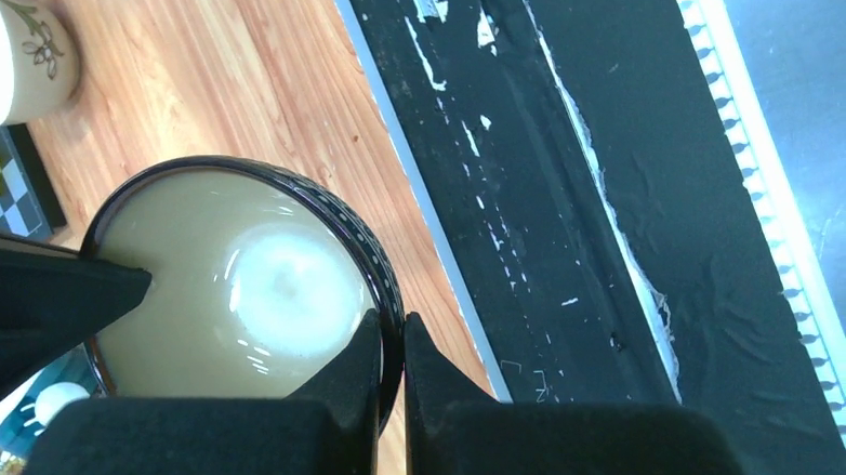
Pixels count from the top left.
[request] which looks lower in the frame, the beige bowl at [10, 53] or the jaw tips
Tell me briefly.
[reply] The jaw tips are lower in the frame.
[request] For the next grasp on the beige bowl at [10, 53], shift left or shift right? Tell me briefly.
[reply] Left, judging by the image.
